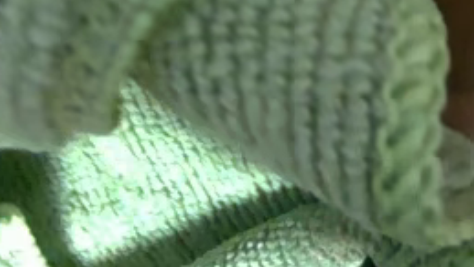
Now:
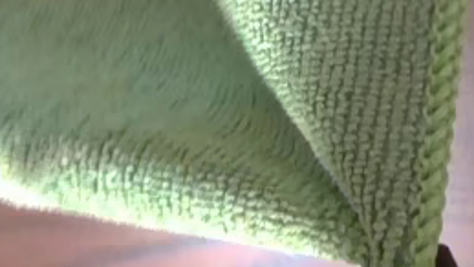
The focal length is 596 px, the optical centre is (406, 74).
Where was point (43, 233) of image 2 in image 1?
out of view
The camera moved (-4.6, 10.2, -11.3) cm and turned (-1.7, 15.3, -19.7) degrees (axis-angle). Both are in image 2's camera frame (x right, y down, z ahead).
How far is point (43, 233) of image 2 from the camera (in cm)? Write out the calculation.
In image 1: out of view, so can't triangulate
Depth ≈ 30.0 cm
